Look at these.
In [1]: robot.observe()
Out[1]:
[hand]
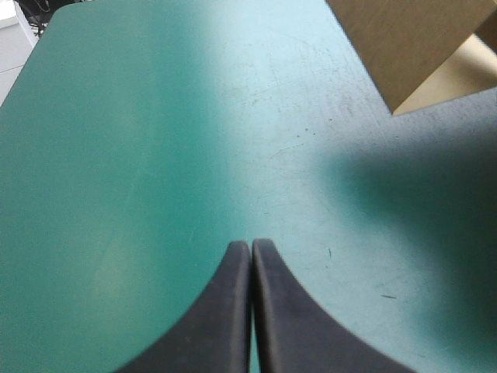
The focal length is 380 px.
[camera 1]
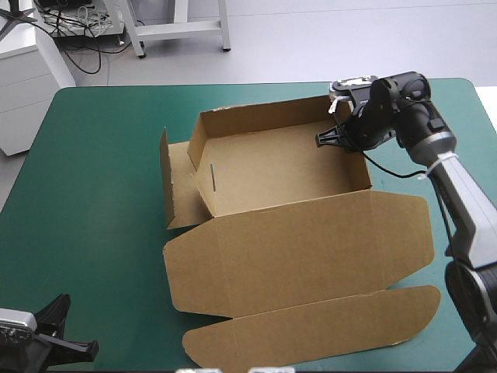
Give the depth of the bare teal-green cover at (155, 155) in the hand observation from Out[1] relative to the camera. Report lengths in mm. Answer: 356
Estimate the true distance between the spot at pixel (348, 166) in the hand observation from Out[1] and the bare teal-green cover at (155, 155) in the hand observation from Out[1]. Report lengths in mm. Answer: 174
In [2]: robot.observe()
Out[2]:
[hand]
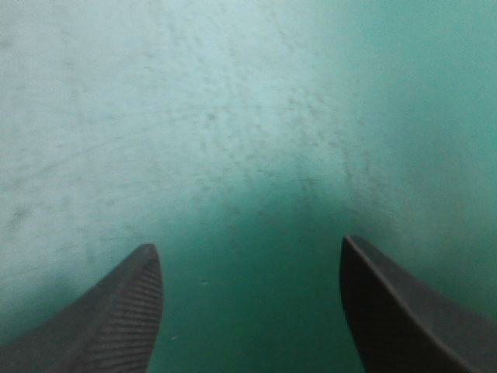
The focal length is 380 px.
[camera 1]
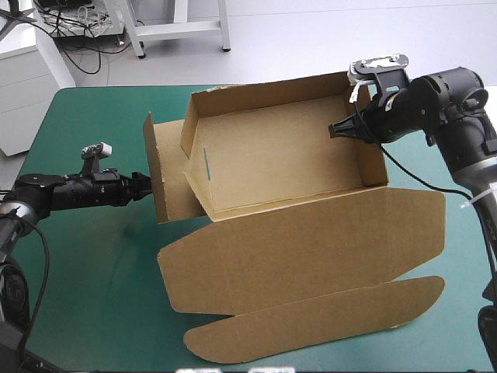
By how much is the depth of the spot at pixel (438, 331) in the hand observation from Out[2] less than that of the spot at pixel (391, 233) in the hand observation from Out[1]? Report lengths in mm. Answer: 211
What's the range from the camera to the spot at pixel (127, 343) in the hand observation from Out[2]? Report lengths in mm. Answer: 90
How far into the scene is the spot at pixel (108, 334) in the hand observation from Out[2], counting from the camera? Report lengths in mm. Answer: 79
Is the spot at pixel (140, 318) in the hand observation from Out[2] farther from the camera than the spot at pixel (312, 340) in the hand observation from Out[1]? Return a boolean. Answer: True
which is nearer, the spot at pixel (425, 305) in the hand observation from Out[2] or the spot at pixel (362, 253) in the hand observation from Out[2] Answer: spot at pixel (425, 305) in the hand observation from Out[2]
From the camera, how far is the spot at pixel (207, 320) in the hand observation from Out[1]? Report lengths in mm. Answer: 75
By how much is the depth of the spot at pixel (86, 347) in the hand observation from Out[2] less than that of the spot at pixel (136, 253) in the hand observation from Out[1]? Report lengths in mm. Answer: 218
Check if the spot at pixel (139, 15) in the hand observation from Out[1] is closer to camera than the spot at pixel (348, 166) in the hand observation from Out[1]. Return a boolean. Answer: False
